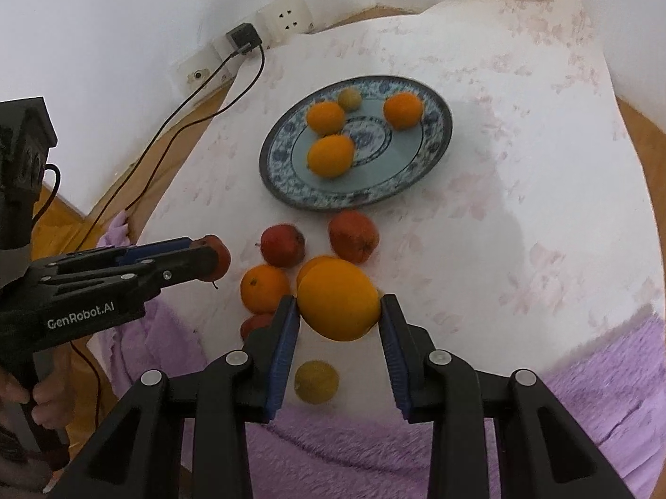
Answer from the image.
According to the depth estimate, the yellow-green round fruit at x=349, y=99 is 267 millimetres from the camera.
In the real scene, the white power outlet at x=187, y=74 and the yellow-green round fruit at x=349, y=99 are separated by 334 millimetres, point to point.
